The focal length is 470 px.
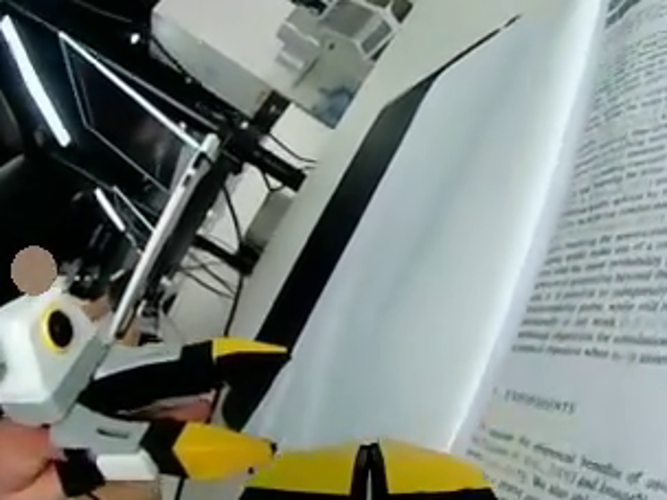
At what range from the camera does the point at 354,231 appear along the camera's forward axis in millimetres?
313

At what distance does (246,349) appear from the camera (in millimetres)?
280

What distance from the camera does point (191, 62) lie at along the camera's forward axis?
4.43m

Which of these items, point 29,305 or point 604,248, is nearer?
point 604,248

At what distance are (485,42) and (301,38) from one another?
3654 mm

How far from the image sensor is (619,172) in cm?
10.5

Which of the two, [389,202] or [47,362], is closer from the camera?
[47,362]

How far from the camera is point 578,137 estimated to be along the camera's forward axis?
0.13m

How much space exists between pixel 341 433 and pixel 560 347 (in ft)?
0.33

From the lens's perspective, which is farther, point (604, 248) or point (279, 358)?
point (279, 358)

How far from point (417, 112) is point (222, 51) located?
13.997ft

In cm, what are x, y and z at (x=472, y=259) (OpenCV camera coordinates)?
(4.8, 0.3, 15.3)

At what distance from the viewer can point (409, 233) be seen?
220 millimetres

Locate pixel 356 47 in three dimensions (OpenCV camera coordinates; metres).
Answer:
(0.160, -1.528, 3.248)

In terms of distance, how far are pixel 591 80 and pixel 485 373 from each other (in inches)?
4.26

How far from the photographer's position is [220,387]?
0.927 feet

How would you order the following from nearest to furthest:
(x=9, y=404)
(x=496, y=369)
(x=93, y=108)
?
1. (x=496, y=369)
2. (x=9, y=404)
3. (x=93, y=108)

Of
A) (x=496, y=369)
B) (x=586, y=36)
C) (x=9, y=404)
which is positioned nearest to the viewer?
(x=496, y=369)

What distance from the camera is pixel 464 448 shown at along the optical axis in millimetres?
107

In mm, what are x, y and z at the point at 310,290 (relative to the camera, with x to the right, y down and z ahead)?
(-16, 29, 326)

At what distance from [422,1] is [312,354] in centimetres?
64.3

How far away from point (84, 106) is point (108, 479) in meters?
0.64

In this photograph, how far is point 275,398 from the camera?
26.1 cm
